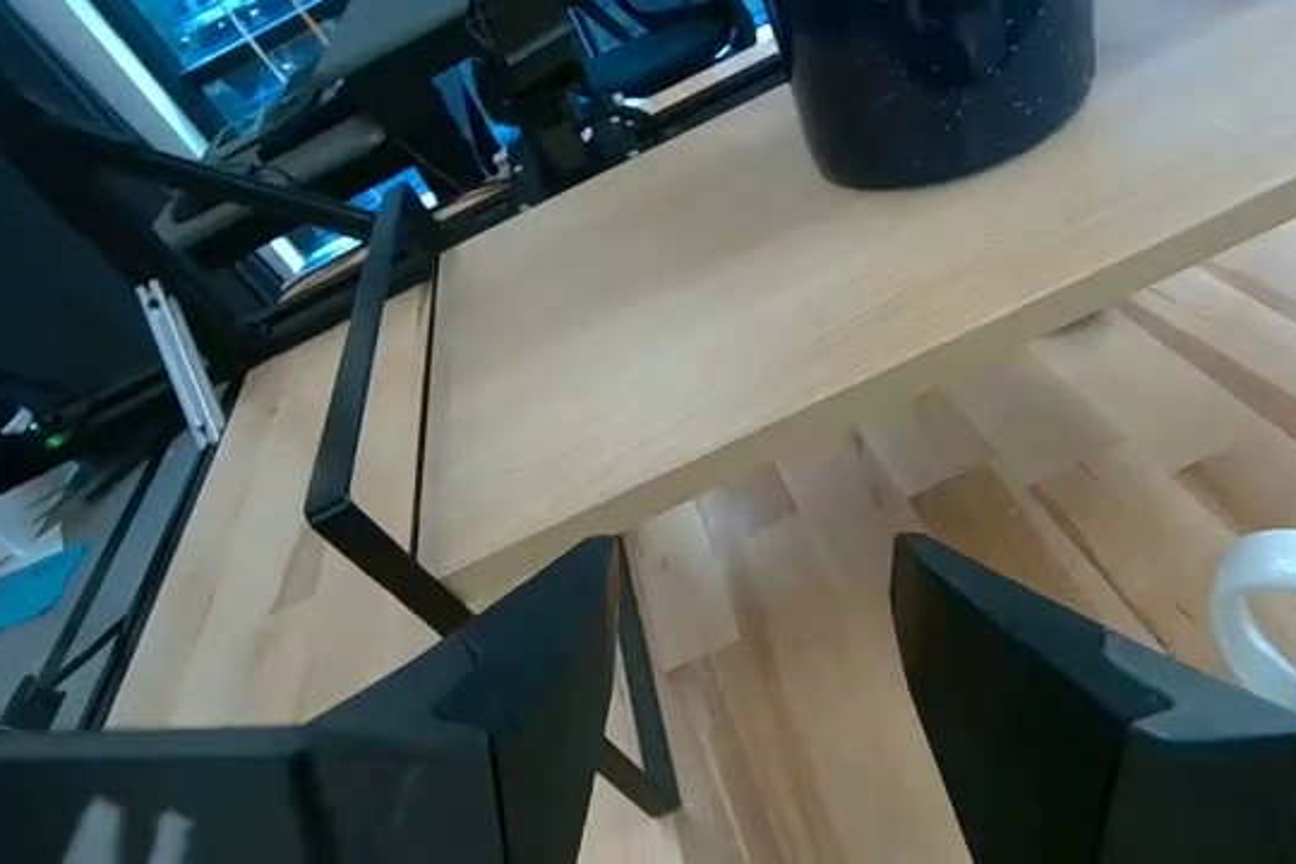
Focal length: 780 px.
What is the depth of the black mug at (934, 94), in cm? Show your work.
Physical size ≈ 8.2 cm
Edge pixels: (795, 94), (1086, 94)
Apparent size = 1086 − 795 = 291 px
Distance from the camera = focal length × physical size ÷ apparent size = 780 × 8.2 ÷ 291 = 22.0 cm
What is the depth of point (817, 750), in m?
0.278
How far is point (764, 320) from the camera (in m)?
0.214
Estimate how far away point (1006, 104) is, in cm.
21.0
